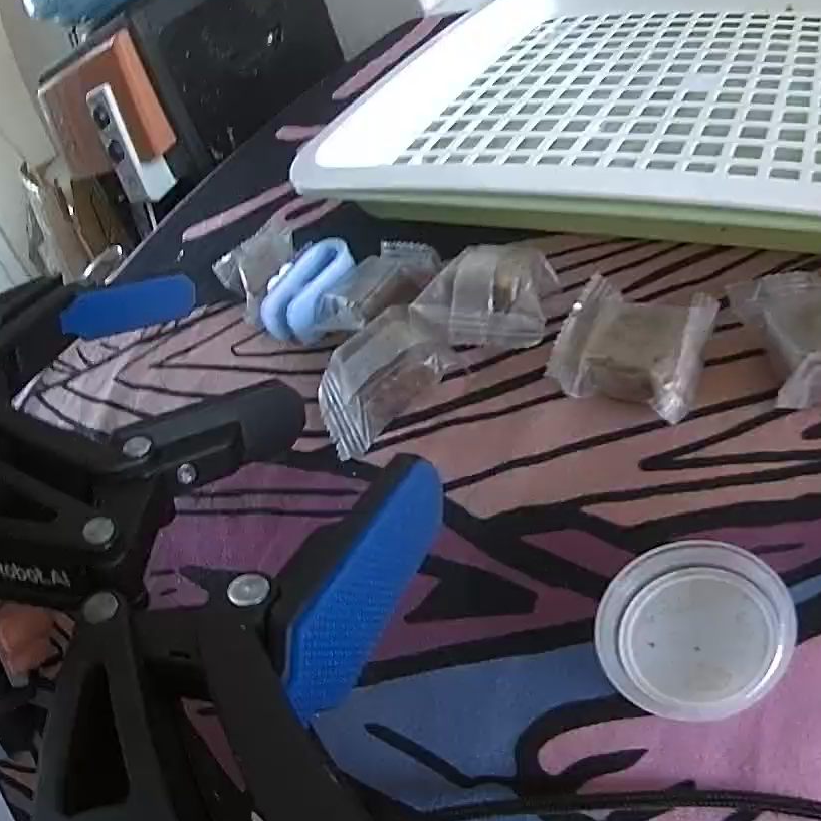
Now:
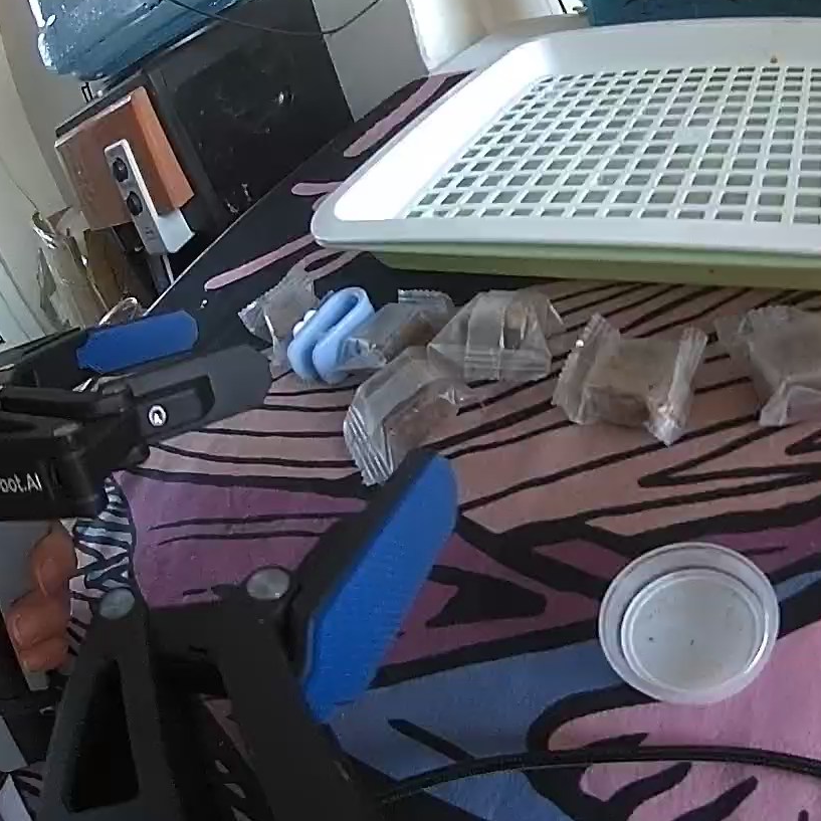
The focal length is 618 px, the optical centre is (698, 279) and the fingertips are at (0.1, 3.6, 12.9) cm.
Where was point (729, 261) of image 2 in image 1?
[741, 221]
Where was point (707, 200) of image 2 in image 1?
[719, 152]
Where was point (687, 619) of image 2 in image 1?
[692, 623]
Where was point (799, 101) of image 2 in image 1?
[816, 53]
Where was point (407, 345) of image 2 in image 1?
[388, 304]
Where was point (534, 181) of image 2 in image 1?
[530, 126]
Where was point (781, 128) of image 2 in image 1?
[797, 79]
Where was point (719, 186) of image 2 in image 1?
[731, 138]
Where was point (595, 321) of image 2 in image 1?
[594, 281]
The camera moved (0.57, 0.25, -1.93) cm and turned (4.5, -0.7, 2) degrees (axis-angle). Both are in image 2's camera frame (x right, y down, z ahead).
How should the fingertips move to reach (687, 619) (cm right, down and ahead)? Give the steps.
Match in image 1: (692, 623)
Lens distortion: large, but it has little effect on this depth
Without the rotation = (692, 623) rotated by (-4.5, 0.7, -2) degrees = (713, 690)
Disparity in y = 690 - 619 = 71 px
Pixels from centre = 690 - 279 = 411 px
Depth = (focal length · move down - pixels from centre · move ahead) / disparity = (618 · 0.25 - 411 · (-1.93)) / 71 = (154.5 - (-793.23)) / 71 = 947.73 / 71 = 13.3 cm
Right of the camera ≈ -0.3 cm
Down from the camera ≈ 8.2 cm
From the fingertips = (right, down, depth) - fingertips = (-0.3, 8.2, 13.3) - (0.1, 3.6, 12.9) = (-0.4, 4.6, 0.4) cm
Would the fingertips close on that exact spot? no
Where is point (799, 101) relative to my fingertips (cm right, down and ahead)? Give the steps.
Match in image 1: (816, 53)
Lens distortion: too large to triangulate
Estimated depth ≈ 33.3 cm
Right of the camera ≈ 5.7 cm
Down from the camera ≈ -9.9 cm
From the fingertips = (right, down, depth) - fingertips = (5.7, -9.9, 33.3) - (0.1, 3.6, 12.9) = (5.6, -13.5, 20.4) cm
Would the fingertips close on that exact spot? no
